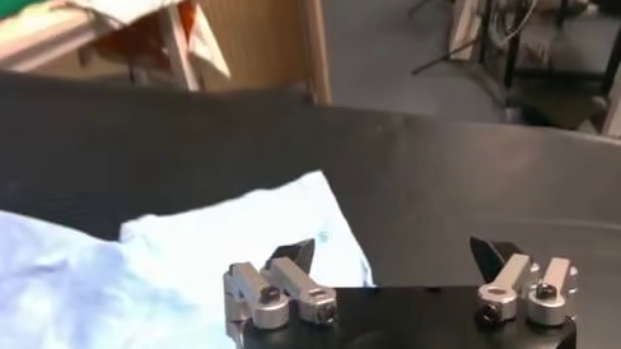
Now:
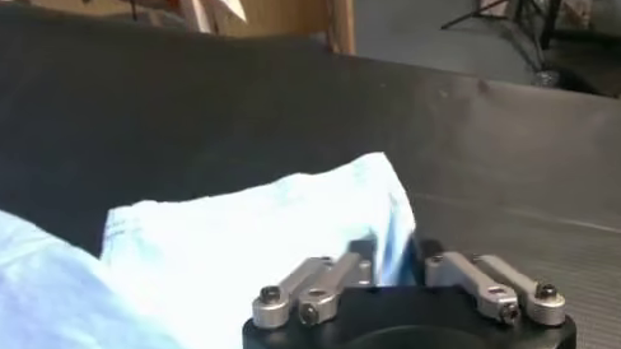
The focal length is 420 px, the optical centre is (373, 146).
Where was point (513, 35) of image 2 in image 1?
[479, 75]
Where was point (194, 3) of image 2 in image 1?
[182, 62]
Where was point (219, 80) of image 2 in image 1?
[210, 126]
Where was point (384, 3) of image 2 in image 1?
[360, 52]
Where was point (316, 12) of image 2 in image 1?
[295, 64]
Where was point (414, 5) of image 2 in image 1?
[387, 53]
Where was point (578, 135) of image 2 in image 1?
[477, 151]
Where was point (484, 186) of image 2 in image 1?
[403, 190]
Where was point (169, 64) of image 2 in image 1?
[170, 116]
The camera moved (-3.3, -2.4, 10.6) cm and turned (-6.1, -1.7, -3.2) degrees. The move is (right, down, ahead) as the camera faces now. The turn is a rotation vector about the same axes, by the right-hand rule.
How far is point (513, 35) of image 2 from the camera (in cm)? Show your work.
Match in image 1: (479, 75)
Lens distortion: small
Corrected for the turn = (479, 75) rotated by (6.1, 1.7, 3.2) degrees = (500, 34)
Shift in x = 500 - 513 = -13 px
Pixels from centre = 500 - 373 = 127 px
Depth = (focal length * move right - pixels from centre * move ahead) / shift = (420 * (-3.3) - 127 * 10.6) / (-13) = (-1386 - 1346.2) / (-13) = -2732.2 / (-13) = 210.2 cm
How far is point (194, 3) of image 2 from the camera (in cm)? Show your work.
Match in image 1: (182, 62)
Lens distortion: small
Corrected for the turn = (182, 62) rotated by (6.1, 1.7, 3.2) degrees = (198, 5)
Shift in x = 198 - 194 = 4 px, too small to triangulate
Depth ~ 101.1 cm
